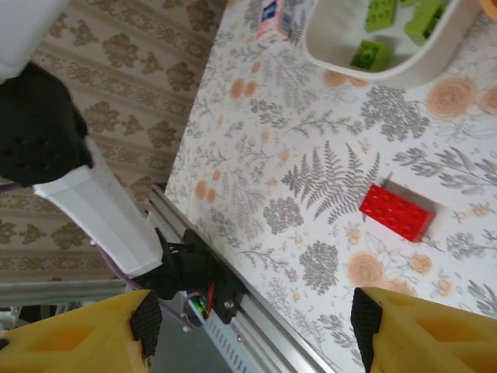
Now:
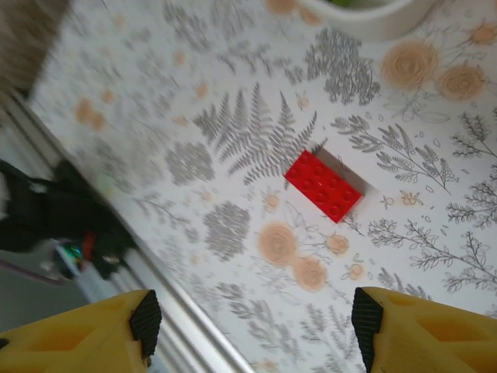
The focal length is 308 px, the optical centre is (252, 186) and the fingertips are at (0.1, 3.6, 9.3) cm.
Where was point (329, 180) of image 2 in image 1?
[397, 205]
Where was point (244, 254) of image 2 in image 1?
[337, 285]
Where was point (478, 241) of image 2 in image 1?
out of view
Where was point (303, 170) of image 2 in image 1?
[374, 201]
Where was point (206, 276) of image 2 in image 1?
[307, 310]
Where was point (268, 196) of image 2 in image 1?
[350, 230]
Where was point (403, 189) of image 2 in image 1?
[471, 202]
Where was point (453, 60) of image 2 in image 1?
[489, 82]
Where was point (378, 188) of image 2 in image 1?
[447, 205]
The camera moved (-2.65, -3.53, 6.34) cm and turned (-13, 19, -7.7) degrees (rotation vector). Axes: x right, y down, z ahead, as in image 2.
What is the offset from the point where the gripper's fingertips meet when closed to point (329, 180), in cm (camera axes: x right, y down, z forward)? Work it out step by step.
Same point in image 1: (397, 205)
Lens distortion: small
With the camera's turn undone = (397, 205) rotated by (13, -19, 7.7) degrees = (287, 147)
Disparity in x = 287 − 329 = -42 px
Pixels from centre = 287 − 252 = 35 px
Depth = (focal length × move right − pixels from centre × move ahead) ÷ disparity = (308 × (-2.65) − 35 × 6.34) ÷ (-42) = (-816.2 − 221.9) ÷ (-42) = -1038.1 ÷ (-42) = 24.7 cm
Right of the camera = (x − centre x) × depth ÷ focal length = (329 − 252) × 24.7 ÷ 308 = 6.2 cm
Down from the camera = (y − centre y) × depth ÷ focal length = (180 − 186) × 24.7 ÷ 308 = -0.5 cm
Offset = (right, down, depth) − fingertips = (6.2, -0.5, 24.7) − (0.1, 3.6, 9.3) = (6.1, -4.1, 15.4) cm
Would closing now pinch that exact spot? no
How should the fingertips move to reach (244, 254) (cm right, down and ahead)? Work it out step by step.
Same point in image 1: (337, 285)
Lens distortion: small
With the camera's turn undone = (337, 285) rotated by (13, -19, 7.7) degrees = (223, 213)
Disparity in y = 213 − 254 = -41 px
Pixels from centre = 213 − 186 = 27 px
Depth = (focal length × move down − pixels from centre × move ahead) ÷ disparity = (308 × (-3.53) − 27 × 6.34) ÷ (-41) = (-1087.24 − 171.18) ÷ (-41) = -1258.42 ÷ (-41) = 30.7 cm
Right of the camera = (x − centre x) × depth ÷ focal length = (244 − 252) × 30.7 ÷ 308 = -0.8 cm
Down from the camera = (y − centre y) × depth ÷ focal length = (254 − 186) × 30.7 ÷ 308 = 6.8 cm
Offset = (right, down, depth) − fingertips = (-0.8, 6.8, 30.7) − (0.1, 3.6, 9.3) = (-0.9, 3.2, 21.4) cm
Would closing now pinch that exact spot? no
